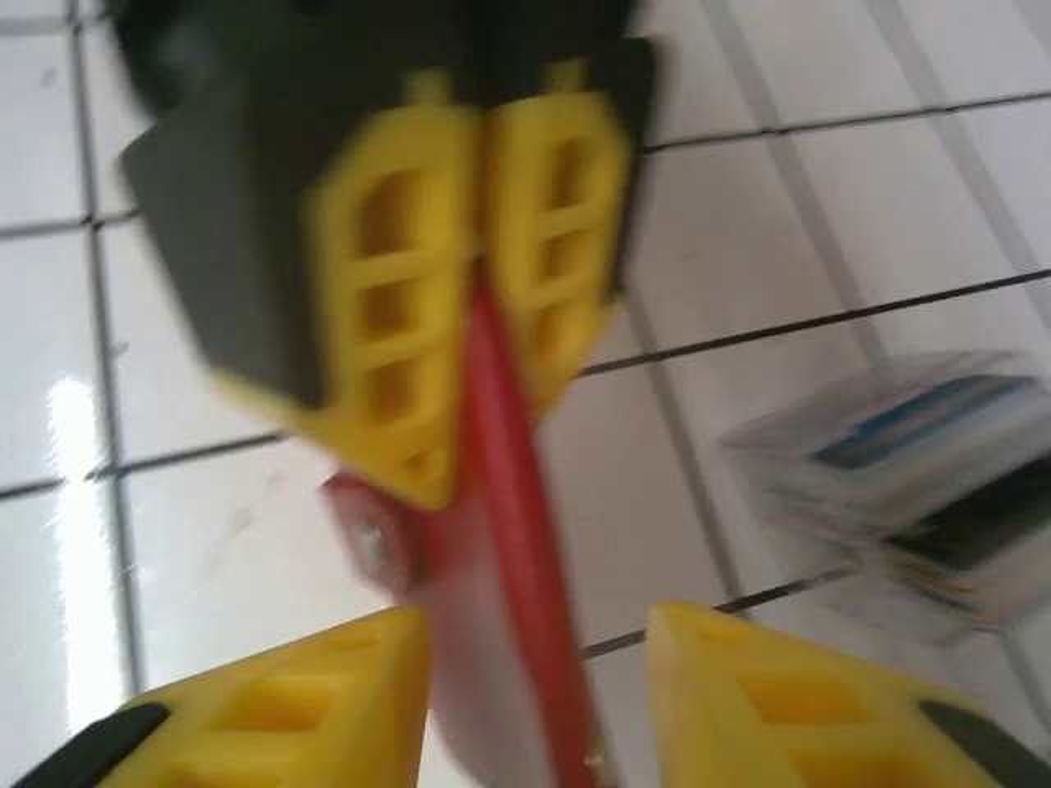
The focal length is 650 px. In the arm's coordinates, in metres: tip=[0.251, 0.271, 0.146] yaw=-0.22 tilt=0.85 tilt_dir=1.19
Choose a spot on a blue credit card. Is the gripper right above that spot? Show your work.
Blue credit card: at (954, 401)
Spot straight below the gripper: (539, 640)
Offset right in the image ≈ 0.161 m
Offset up in the image ≈ 0.077 m
Image right, in the arm's axes = (cos(yaw), sin(yaw)) = (cos(-0.22), sin(-0.22)) = (0.976, -0.218)
Image up, in the arm's axes = (-sin(yaw), cos(yaw)) = (0.218, 0.976)
Move = offset right · image right + offset up · image up = 0.161 · (0.976, -0.218) + 0.077 · (0.218, 0.976) = (0.174, 0.040) m
Goal = tip + move = (0.251, 0.271) + (0.174, 0.040) = (0.425, 0.311) m
Length of the move = √(0.174² + 0.040²) = 0.179 m
Lined up (within 0.02 m)? 0.179 ≥ 0.02, so no
